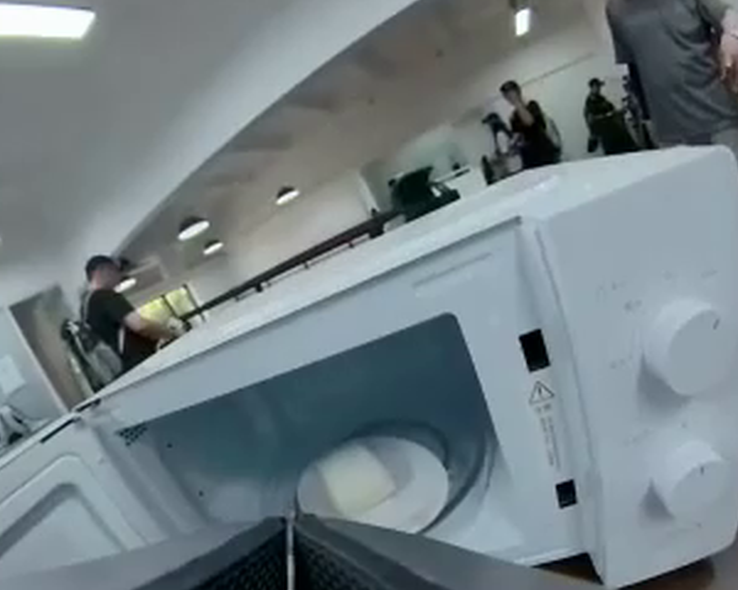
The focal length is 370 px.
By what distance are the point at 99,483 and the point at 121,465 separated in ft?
0.078

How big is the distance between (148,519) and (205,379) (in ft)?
0.544

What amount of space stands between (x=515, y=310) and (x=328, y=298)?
0.088m

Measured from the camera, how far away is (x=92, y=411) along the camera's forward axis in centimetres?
22.6

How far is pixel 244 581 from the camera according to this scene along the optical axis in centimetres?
6.7

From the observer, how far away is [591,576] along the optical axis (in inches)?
8.05

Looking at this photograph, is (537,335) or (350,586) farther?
(537,335)

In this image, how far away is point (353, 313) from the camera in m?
0.182

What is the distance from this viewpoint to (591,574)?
0.206 meters

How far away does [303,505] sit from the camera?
1.029 ft

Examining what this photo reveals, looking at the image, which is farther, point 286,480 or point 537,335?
point 286,480

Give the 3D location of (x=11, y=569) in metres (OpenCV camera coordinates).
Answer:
(-0.226, 0.177, 0.131)

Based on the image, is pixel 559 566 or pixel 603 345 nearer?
pixel 603 345

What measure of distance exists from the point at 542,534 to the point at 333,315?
0.633 feet

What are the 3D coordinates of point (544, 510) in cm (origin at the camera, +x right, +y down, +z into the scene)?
(11.1, 12.5, 20.0)

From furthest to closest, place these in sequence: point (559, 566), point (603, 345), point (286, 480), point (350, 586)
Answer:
point (286, 480) > point (559, 566) > point (603, 345) > point (350, 586)

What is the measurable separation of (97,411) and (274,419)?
0.276m

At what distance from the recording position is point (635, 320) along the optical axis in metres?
0.139

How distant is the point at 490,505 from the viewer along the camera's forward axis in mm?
251

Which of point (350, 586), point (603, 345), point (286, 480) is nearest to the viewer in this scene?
point (350, 586)

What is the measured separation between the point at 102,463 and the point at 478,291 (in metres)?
0.292

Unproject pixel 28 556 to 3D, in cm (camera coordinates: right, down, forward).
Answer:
(-22.3, 17.4, 14.6)

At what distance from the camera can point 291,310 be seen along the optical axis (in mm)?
185
